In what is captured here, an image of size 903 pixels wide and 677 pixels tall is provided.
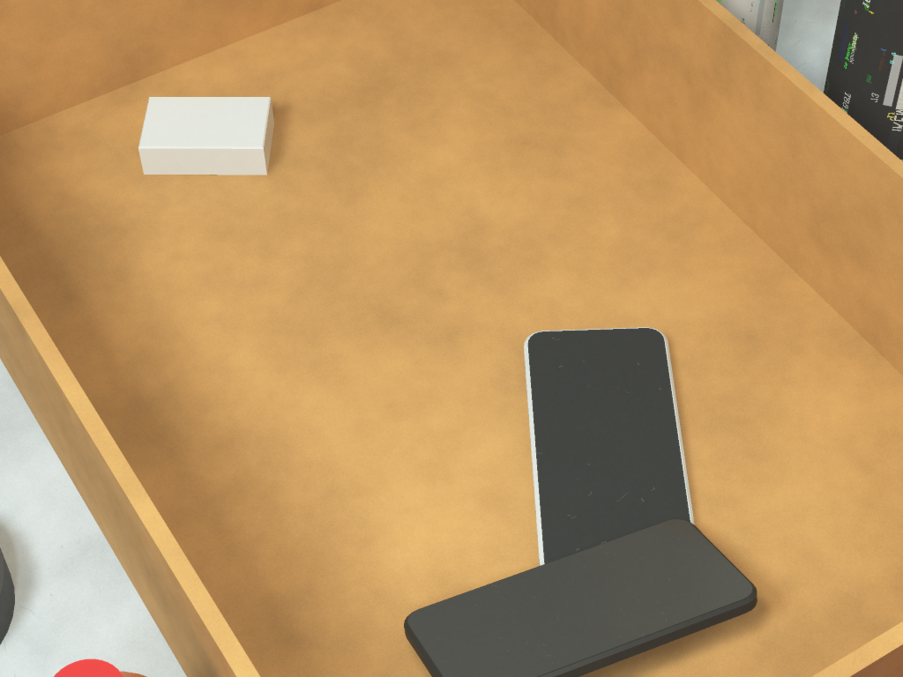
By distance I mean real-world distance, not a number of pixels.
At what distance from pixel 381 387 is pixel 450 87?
0.237m

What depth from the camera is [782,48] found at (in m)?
1.070

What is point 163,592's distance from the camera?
29.05 inches

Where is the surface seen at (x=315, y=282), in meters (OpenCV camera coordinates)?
(-0.075, -0.031, 0.945)

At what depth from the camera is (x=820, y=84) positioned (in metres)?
1.048

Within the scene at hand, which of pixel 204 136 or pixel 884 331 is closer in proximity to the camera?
pixel 884 331

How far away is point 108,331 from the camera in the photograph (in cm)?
92.5

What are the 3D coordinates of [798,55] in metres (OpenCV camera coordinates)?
(0.215, -0.175, 1.066)

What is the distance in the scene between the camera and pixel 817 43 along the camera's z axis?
1073 mm

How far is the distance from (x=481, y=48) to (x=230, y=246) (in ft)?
0.720

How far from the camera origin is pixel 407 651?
0.794m

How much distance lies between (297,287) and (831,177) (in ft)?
0.953

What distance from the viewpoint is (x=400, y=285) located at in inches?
37.12

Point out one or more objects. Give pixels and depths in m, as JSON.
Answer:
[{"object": "phone", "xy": [584, 608], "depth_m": 0.769}]

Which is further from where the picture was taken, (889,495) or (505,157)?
(505,157)

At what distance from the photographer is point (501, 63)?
1062 millimetres

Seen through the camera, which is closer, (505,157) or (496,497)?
(496,497)

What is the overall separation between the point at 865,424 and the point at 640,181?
20.5 cm
